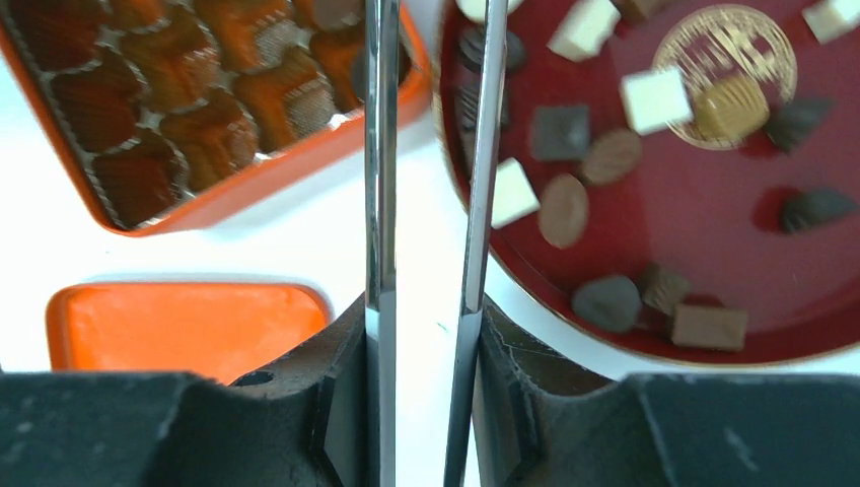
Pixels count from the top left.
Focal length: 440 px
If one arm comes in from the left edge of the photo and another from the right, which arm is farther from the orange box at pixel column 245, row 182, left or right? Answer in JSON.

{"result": "right"}

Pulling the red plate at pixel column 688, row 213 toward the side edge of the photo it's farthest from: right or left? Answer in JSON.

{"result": "left"}

